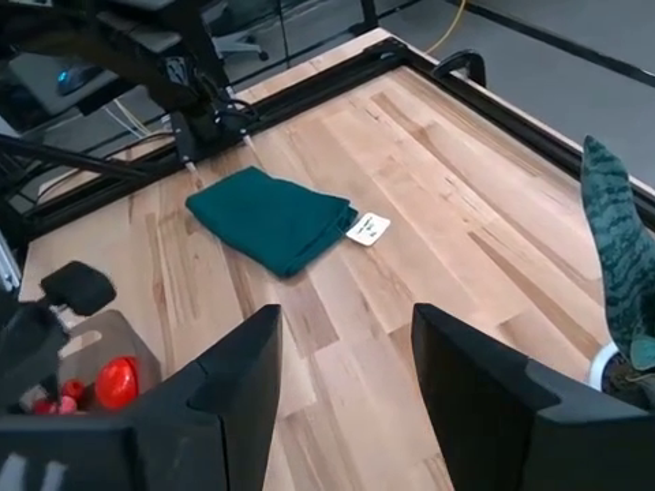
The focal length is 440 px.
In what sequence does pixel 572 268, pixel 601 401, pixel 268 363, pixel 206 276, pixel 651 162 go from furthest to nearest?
pixel 651 162 → pixel 206 276 → pixel 572 268 → pixel 268 363 → pixel 601 401

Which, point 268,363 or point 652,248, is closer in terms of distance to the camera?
point 268,363

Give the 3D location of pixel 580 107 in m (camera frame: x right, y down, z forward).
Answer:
(1.080, -0.592, 1.919)

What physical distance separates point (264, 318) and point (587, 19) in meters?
2.92

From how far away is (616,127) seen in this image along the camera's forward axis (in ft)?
5.84

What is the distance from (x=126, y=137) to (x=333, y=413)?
9.137ft

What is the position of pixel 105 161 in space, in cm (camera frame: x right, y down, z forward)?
(-36.4, -13.8, 71.1)

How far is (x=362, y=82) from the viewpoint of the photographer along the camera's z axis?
2.595 ft

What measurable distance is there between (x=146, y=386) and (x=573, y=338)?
0.40 meters

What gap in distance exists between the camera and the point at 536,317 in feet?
1.36

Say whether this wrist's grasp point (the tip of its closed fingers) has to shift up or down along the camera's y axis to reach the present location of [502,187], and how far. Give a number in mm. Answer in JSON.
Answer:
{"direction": "up", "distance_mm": 87}

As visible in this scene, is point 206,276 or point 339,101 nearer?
point 206,276

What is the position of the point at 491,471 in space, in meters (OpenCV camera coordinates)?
(0.026, 0.035, 0.069)

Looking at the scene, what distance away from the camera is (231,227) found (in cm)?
60.1

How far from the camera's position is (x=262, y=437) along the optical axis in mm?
83

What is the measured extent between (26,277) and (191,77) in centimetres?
40.7

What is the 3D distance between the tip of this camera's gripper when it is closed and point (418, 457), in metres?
0.30

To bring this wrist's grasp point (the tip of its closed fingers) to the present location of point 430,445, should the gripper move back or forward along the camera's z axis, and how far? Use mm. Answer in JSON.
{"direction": "forward", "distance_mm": 254}

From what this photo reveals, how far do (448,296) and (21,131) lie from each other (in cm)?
394.5

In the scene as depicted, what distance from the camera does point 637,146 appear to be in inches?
66.36

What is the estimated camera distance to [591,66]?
2087 mm

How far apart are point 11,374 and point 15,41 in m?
0.34

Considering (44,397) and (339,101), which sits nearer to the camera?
(44,397)

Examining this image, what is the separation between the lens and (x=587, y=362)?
0.38 m

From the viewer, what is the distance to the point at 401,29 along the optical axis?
9.451ft

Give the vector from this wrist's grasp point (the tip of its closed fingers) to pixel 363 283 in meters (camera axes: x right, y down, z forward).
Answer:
(0.033, 0.023, 0.384)

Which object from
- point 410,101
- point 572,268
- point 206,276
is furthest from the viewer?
point 410,101
